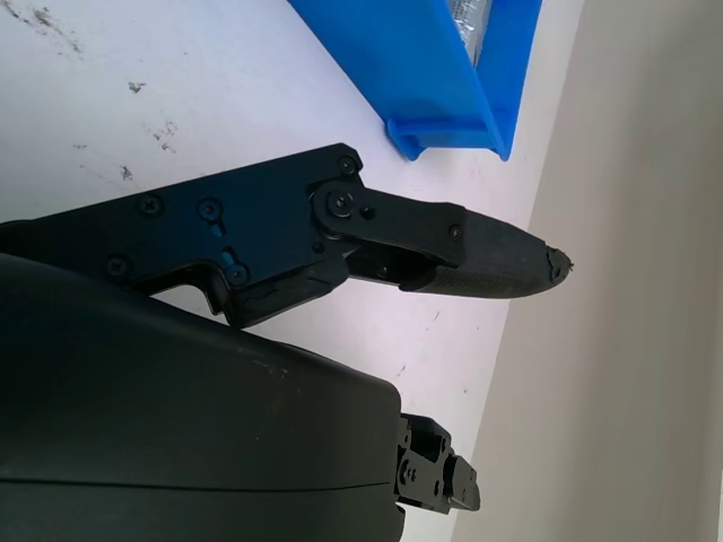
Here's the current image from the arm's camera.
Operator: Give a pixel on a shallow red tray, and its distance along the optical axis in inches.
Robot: No shallow red tray visible
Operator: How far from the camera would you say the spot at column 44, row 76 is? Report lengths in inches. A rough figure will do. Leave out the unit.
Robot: 4
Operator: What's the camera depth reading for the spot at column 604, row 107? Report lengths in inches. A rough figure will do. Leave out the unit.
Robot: 18
